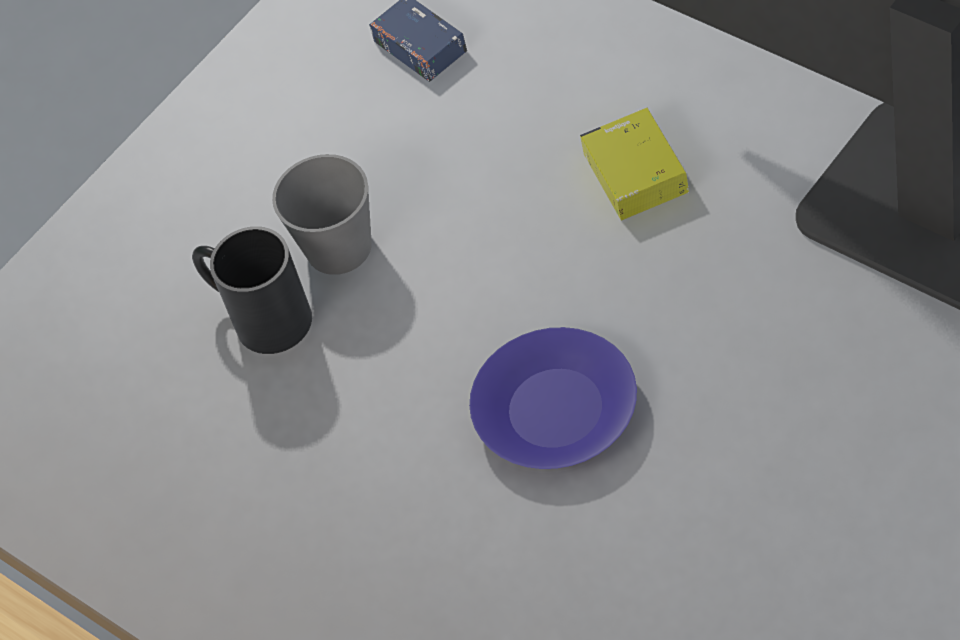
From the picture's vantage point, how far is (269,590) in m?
2.093

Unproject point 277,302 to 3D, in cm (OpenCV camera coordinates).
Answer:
(-17.4, -1.5, 217.8)

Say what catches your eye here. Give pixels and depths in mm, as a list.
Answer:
- box [634, 163]: 2251 mm
- plate [553, 398]: 2152 mm

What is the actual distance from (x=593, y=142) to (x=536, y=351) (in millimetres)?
218

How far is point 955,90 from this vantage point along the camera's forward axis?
2016 mm

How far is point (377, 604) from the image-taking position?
6.787 ft

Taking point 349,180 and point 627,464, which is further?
point 349,180

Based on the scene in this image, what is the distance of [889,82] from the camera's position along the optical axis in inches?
82.82

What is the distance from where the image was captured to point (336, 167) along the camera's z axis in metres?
2.251

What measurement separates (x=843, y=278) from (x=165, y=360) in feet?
1.968

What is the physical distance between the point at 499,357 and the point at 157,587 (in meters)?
0.348

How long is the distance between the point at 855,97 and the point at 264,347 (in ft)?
1.901

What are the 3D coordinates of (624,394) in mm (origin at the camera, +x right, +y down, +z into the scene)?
(121, 63, 2128)

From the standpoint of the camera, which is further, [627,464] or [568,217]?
[568,217]

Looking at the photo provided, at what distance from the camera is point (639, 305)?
7.211ft

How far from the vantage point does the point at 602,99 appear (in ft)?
7.671

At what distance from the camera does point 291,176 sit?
224.6cm
